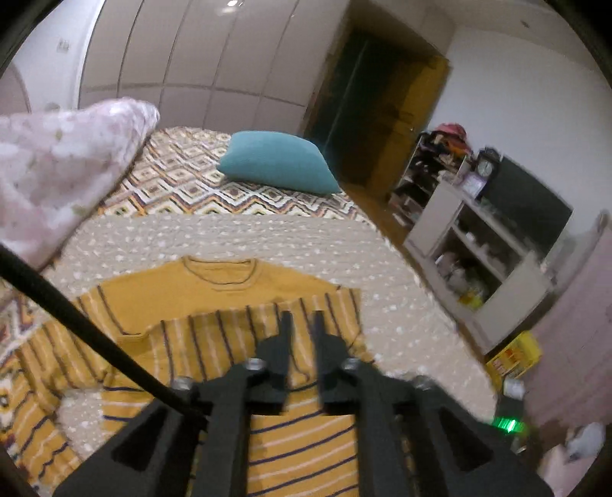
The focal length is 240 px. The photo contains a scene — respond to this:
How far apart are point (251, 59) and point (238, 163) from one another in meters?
1.502

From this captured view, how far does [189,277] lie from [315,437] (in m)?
0.313

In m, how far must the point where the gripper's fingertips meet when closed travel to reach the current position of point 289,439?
0.210

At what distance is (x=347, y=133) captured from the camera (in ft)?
9.628

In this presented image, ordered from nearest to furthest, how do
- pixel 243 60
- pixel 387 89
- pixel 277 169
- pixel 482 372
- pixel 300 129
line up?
pixel 482 372, pixel 277 169, pixel 243 60, pixel 300 129, pixel 387 89

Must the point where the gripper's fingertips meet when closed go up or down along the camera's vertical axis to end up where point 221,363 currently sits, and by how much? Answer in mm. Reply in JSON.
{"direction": "down", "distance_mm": 97}

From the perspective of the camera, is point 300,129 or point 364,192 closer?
point 300,129

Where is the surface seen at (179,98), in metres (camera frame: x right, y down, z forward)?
(-1.010, -1.291, 1.409)

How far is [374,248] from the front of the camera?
656 mm

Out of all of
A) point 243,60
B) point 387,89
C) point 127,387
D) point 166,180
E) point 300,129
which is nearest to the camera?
point 127,387

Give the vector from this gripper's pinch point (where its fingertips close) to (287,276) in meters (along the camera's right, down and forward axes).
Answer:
(-0.029, 0.002, 0.310)

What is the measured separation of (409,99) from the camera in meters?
2.140

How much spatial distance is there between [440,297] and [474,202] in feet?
2.589

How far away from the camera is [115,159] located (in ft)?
1.551

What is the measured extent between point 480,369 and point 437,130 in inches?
89.04

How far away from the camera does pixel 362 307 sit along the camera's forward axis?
450 millimetres

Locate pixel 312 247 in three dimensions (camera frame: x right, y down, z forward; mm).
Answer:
(23, -21, 558)

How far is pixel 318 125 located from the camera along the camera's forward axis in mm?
2736

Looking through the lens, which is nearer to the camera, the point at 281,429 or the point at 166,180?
the point at 281,429

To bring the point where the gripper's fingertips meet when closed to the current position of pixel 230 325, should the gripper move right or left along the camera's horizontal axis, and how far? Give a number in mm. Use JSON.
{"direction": "left", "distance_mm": 96}

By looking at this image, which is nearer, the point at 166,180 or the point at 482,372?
the point at 482,372

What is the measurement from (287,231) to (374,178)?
101.10 inches

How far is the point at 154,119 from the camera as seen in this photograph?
795 millimetres

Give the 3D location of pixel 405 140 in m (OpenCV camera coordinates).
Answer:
(1.180, -1.328, 2.284)

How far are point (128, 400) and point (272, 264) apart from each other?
34.2cm

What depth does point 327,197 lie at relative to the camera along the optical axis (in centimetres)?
85.2

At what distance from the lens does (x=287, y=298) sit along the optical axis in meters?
0.397
